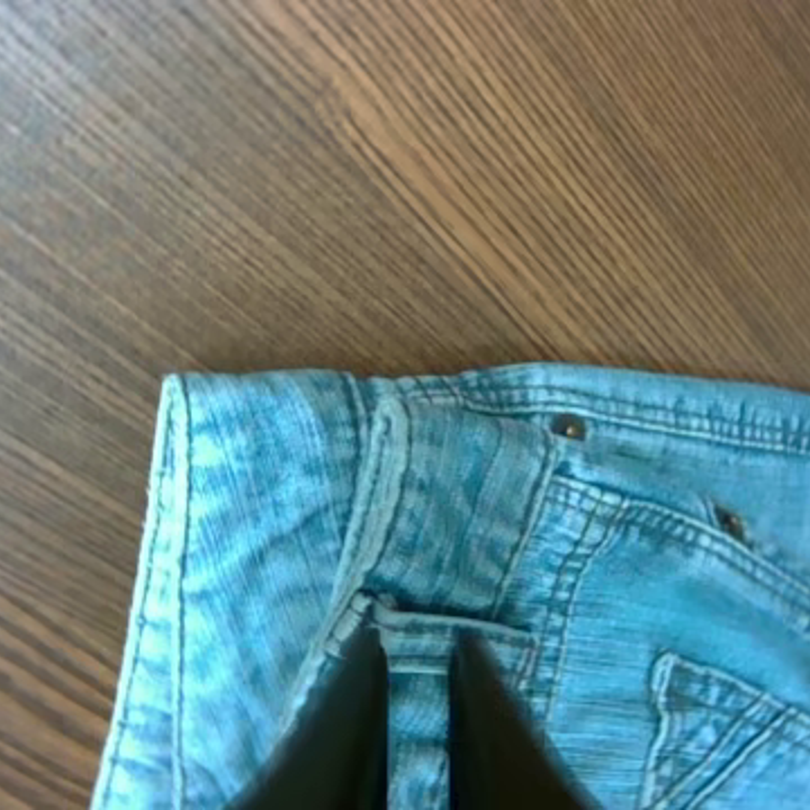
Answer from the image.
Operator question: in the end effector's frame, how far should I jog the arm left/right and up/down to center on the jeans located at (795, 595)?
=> 11.3 cm to the right, 7.6 cm down.
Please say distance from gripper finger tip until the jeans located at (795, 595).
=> 17.1 cm.
